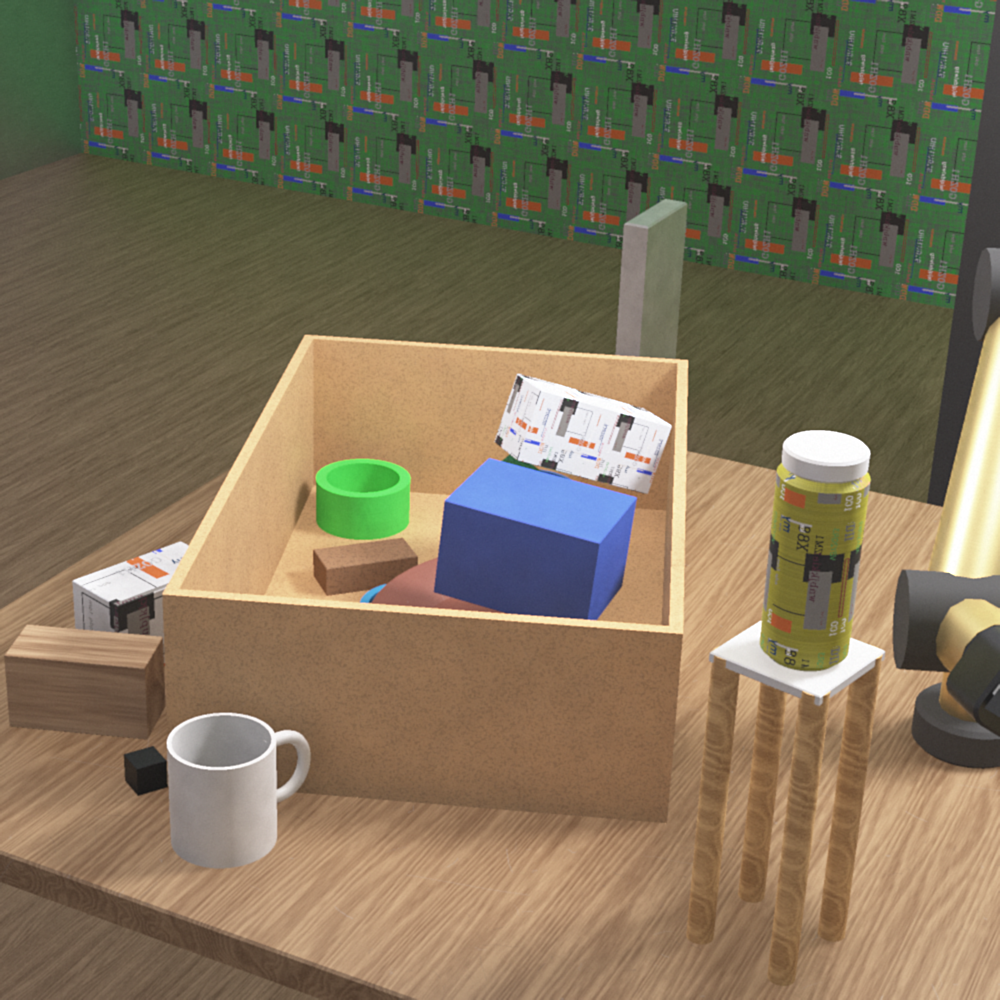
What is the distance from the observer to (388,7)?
17.421 feet

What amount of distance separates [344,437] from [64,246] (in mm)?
3220

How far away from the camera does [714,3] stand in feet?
16.05

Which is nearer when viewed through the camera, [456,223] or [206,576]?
[206,576]

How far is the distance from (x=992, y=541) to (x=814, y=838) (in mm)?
293

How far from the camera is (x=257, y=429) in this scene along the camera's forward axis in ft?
5.95

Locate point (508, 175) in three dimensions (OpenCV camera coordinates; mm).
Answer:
(23, -882, 5328)

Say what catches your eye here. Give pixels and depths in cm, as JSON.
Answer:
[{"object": "box", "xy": [582, 434], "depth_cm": 181.6}]

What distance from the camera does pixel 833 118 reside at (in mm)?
4861

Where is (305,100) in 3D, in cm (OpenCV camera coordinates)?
(-54.9, -112.7, 553.4)

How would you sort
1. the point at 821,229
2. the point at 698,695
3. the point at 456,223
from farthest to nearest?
the point at 456,223, the point at 821,229, the point at 698,695

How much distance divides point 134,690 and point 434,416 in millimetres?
562

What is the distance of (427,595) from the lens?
1756mm

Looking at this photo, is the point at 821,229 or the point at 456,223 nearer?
the point at 821,229

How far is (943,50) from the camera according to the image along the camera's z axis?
4.68 m

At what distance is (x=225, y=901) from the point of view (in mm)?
1437

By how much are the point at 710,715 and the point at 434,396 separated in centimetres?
79.3

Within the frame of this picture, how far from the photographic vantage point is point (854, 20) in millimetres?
4750
